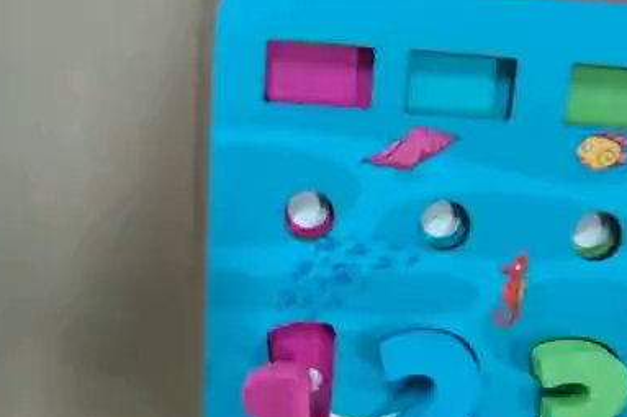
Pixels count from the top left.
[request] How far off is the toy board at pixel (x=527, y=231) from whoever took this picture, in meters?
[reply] 0.150m.
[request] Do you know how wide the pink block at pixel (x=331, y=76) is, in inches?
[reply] 0.5in.
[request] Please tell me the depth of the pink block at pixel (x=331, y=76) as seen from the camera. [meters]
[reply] 0.144m.
